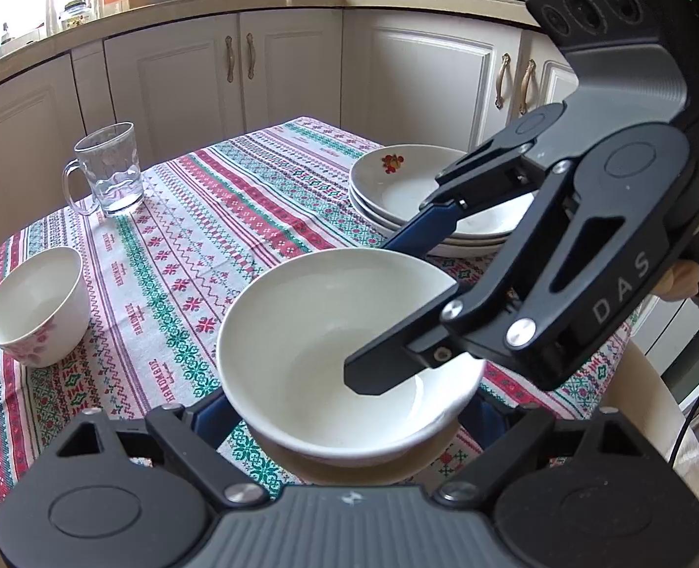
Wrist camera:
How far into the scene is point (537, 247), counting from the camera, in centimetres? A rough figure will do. 9 cm
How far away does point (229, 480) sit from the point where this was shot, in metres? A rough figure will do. 0.06 m
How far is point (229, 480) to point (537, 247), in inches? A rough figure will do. 4 in
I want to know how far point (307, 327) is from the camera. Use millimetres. 179 mm
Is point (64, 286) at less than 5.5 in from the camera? nope
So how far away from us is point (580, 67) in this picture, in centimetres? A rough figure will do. 12 cm
